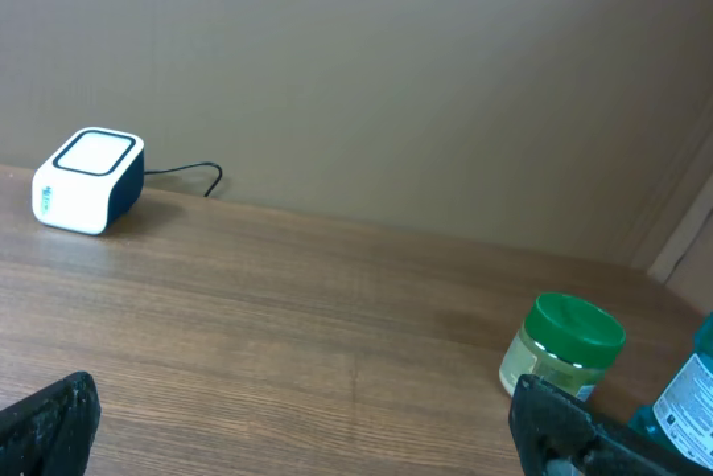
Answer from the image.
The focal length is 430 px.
Operator: Tell me how much farther the gripper must advance to line up with the green-lidded jar.
Robot: The green-lidded jar: 18.5 cm.
Operator: In which direction and by how much should the end effector translate sideways to align with the green-lidded jar?
Robot: 19.5 cm to the right to line up with the green-lidded jar.
Operator: Along the gripper frame's vertical axis, how far is the bottle @ (685, 422) from where the gripper points?
Robot: Move 16.5 cm down.
Operator: How far does the hand have to reach forward to get level with the bottle @ (685, 422)?
Robot: 14.3 cm from the fingertips.
Operator: How far should you strafe to line up with the bottle @ (685, 422)?
Robot: That's 26.0 cm to the right.
